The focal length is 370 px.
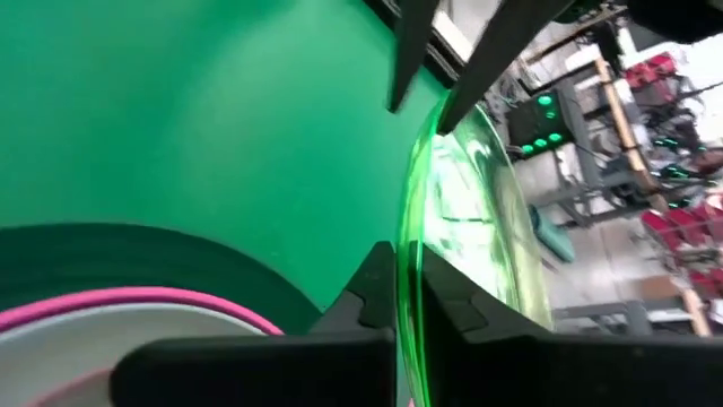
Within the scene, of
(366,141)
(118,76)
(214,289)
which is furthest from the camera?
(366,141)

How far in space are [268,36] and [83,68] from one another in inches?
5.57

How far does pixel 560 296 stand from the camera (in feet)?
10.644

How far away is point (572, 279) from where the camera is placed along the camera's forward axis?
3.513m

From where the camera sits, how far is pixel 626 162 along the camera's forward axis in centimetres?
315.5

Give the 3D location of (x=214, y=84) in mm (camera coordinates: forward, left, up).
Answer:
(239, 96, 79)

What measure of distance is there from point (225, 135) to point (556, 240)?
3804 millimetres

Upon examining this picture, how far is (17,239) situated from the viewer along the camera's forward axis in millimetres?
114

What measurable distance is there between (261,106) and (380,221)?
13.5cm

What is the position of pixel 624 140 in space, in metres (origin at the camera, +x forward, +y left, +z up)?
(3.068, -2.226, 0.543)

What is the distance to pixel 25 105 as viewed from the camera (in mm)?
163

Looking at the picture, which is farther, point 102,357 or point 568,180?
point 568,180

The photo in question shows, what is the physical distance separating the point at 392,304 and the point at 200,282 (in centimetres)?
11.0

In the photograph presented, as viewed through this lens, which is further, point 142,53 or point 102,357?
point 142,53

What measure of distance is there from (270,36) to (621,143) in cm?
362.4

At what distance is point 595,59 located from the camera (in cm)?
348.3

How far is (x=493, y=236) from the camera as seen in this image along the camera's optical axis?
0.168 meters

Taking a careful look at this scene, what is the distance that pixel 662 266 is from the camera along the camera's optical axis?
361.8 centimetres

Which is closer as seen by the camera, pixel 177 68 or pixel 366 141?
pixel 177 68

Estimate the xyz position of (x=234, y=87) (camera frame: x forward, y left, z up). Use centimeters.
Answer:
(25.1, 8.7, 8.1)

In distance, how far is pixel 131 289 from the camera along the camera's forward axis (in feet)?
0.428

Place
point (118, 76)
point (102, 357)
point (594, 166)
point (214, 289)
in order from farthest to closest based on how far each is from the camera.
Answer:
1. point (594, 166)
2. point (118, 76)
3. point (214, 289)
4. point (102, 357)

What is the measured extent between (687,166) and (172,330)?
404.0 centimetres
